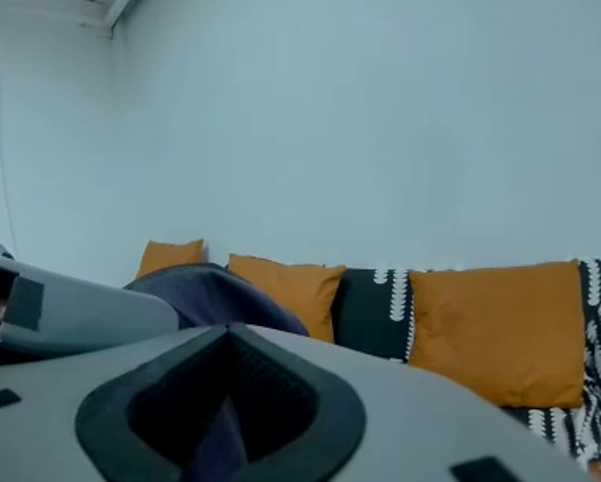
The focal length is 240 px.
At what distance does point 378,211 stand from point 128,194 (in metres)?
1.661

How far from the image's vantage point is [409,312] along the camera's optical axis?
81.0cm

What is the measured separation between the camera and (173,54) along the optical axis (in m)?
1.030

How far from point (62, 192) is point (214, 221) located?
42.84 inches

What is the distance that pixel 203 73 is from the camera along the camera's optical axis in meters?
0.993

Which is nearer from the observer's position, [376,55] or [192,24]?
[376,55]

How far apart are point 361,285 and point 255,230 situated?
525mm

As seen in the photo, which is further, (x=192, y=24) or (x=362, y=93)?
(x=192, y=24)

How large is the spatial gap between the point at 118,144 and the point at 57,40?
1021mm

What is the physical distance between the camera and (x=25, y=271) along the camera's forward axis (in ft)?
0.173

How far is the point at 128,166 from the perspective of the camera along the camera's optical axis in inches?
56.29

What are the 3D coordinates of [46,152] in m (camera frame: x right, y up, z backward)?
(-1.589, 0.539, -0.885)

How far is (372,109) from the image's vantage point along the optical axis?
0.774 meters

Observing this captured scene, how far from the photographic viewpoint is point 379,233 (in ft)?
2.909

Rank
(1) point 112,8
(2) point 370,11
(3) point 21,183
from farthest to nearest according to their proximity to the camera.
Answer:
1. (1) point 112,8
2. (3) point 21,183
3. (2) point 370,11

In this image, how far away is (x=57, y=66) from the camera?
821 millimetres

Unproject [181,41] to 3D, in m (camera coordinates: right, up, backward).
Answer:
(-0.630, 1.178, -0.984)

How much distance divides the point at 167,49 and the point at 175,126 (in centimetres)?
54.6

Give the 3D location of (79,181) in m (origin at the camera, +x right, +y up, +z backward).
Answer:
(-1.453, 0.366, -1.105)

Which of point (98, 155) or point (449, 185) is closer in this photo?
point (449, 185)

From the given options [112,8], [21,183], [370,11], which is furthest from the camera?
[112,8]

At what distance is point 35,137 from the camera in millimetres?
806

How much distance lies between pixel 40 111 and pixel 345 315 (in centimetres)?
213.1
